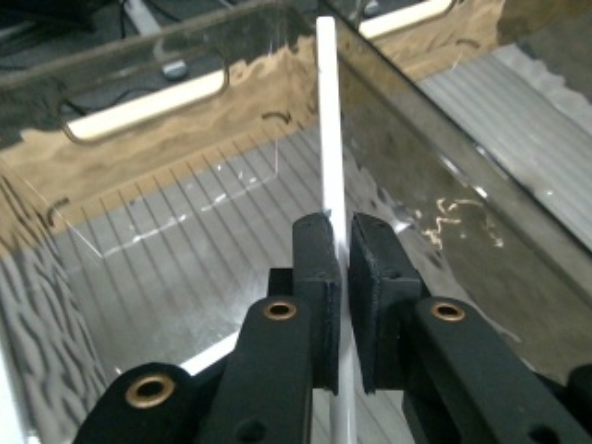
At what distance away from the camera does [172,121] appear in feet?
0.732

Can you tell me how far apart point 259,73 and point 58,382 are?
17.5 centimetres

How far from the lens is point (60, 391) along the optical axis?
127 mm

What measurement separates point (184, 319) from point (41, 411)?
0.087m

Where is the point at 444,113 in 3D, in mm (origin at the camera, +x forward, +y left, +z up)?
(160, -60, 44)

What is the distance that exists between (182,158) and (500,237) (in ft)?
0.581

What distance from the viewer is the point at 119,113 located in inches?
8.08

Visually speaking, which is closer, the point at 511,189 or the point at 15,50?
the point at 511,189

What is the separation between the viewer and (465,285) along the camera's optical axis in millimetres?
182

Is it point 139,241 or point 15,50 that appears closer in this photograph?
point 139,241

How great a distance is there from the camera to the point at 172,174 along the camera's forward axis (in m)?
0.236

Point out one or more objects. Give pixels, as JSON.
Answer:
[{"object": "white chopstick", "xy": [330, 158]}]

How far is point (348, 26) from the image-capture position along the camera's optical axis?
0.617 ft

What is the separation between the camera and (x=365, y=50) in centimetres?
18.2

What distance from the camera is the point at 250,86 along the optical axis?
0.230 meters

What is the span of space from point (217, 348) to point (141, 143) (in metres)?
0.120

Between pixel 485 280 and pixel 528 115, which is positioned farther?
pixel 528 115

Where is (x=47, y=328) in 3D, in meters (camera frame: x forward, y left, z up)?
(0.143, 0.089, -0.038)
